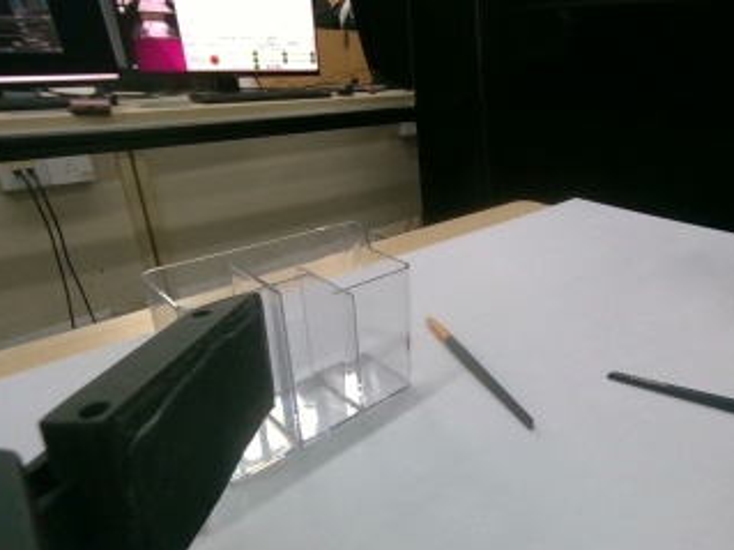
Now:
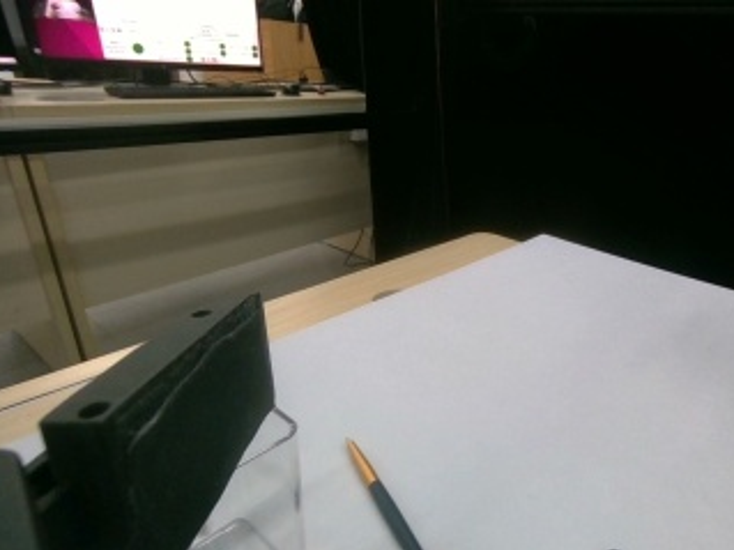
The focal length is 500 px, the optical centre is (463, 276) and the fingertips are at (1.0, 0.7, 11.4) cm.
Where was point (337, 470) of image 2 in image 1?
[422, 335]
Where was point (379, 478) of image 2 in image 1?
[451, 334]
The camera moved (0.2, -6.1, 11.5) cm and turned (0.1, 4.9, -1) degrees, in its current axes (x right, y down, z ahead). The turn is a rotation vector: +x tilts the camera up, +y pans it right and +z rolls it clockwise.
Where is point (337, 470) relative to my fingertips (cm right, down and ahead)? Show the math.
Match in image 1: (422, 335)
Lens distortion: small
Without the rotation = (422, 335) rotated by (-0.1, -4.9, 1) degrees = (377, 335)
Shift in y = 335 - 470 = -135 px
Pixels from centre = 335 - 276 = 59 px
Depth = (focal length × move down - pixels from centre × move ahead) / shift = (500 × (-6.1) - 59 × 11.5) / (-135) = (-3050 - 678.5) / (-135) = -3728.5 / (-135) = 27.6 cm
Right of the camera = (x - centre x) × depth / focal length = (337 - 463) × 27.6 / 500 = -7.0 cm
Down from the camera = (y - centre y) × depth / focal length = (470 - 276) × 27.6 / 500 = 10.7 cm
Offset = (right, down, depth) - fingertips = (-7.0, 10.7, 27.6) - (1.0, 0.7, 11.4) = (-8.0, 10.0, 16.2) cm
Is that point where the fingertips would close? no
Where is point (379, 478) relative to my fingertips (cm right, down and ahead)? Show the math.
Match in image 1: (451, 334)
Lens distortion: small
Without the rotation = (451, 334) rotated by (-0.1, -4.9, 1) degrees = (407, 335)
Shift in y = 335 - 478 = -143 px
Pixels from centre = 335 - 276 = 59 px
Depth = (focal length × move down - pixels from centre × move ahead) / shift = (500 × (-6.1) - 59 × 11.5) / (-143) = (-3050 - 678.5) / (-143) = -3728.5 / (-143) = 26.1 cm
Right of the camera = (x - centre x) × depth / focal length = (379 - 463) × 26.1 / 500 = -4.4 cm
Down from the camera = (y - centre y) × depth / focal length = (478 - 276) × 26.1 / 500 = 10.5 cm
Offset = (right, down, depth) - fingertips = (-4.4, 10.5, 26.1) - (1.0, 0.7, 11.4) = (-5.4, 9.8, 14.7) cm
Is that point where the fingertips would close? no
